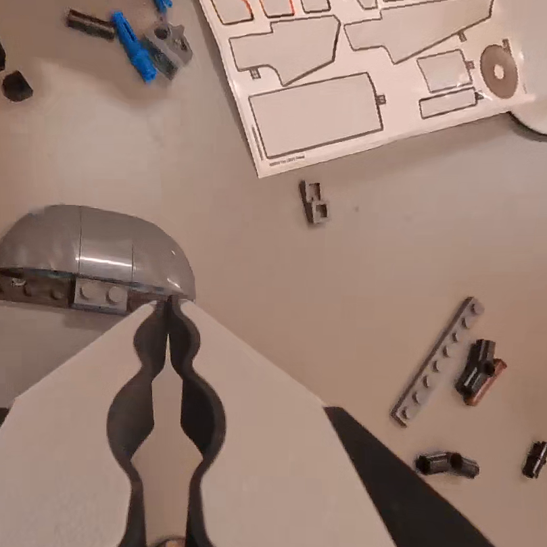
Prompt: Who's closer to the camera, the long grey plate at column 436, row 362 or pixel column 78, row 307?
Response: pixel column 78, row 307

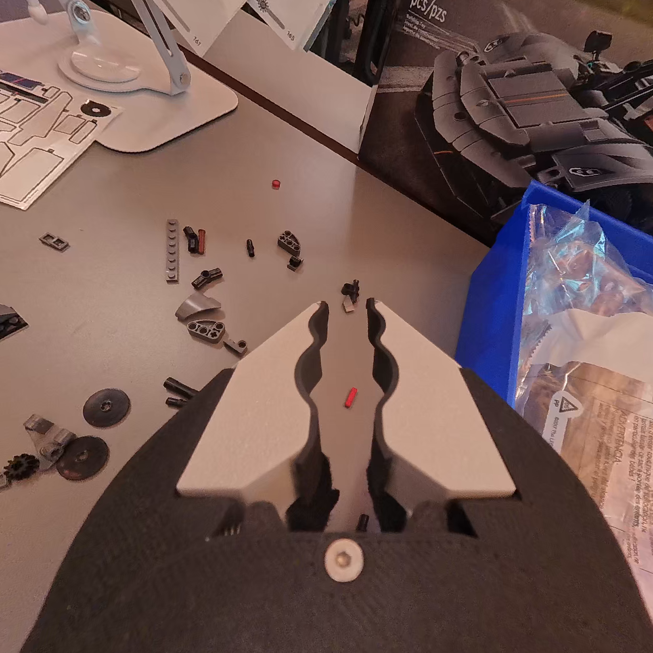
Prompt: Who's closer to the camera, the grey table at column 304, row 166 or the long grey plate at column 172, row 251?
Response: long grey plate

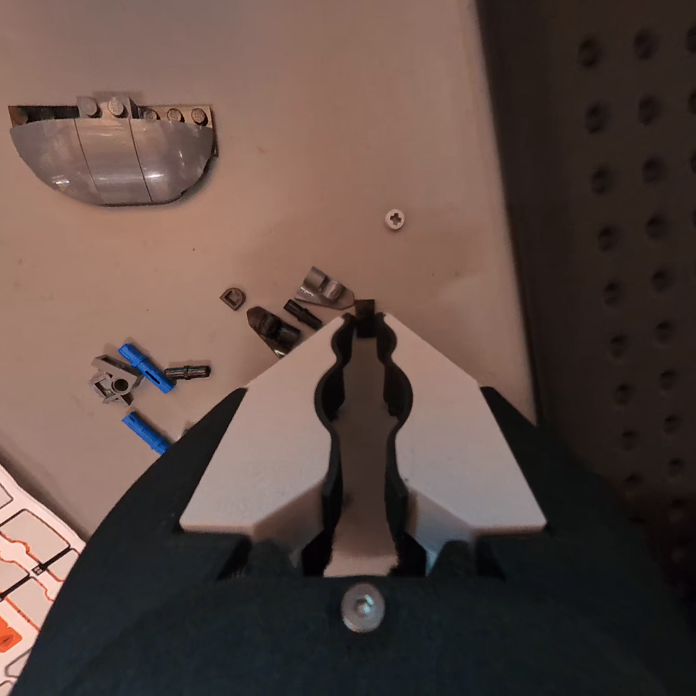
Prompt: Who's closer to the camera, the grey connector at column 114, row 384 or pixel column 68, row 662?
Response: pixel column 68, row 662

